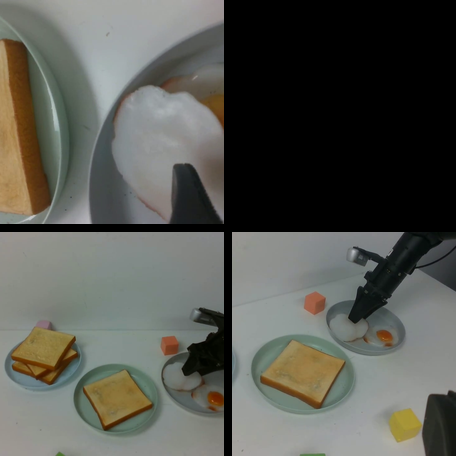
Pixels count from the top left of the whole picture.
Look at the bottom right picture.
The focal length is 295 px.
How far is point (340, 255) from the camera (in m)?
0.79
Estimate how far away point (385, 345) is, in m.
0.67
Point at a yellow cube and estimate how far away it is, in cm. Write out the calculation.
Position in the image: (404, 424)
Endpoints: (398, 411), (411, 438)
Size in pixels = √((411 − 398)² + (438 − 411)²) = 30 px
True size ≈ 4.9 cm
Distance = focal length × true size ÷ size in pixels = 295 × 4.9 ÷ 30 = 48.2 cm
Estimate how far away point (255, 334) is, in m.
0.63
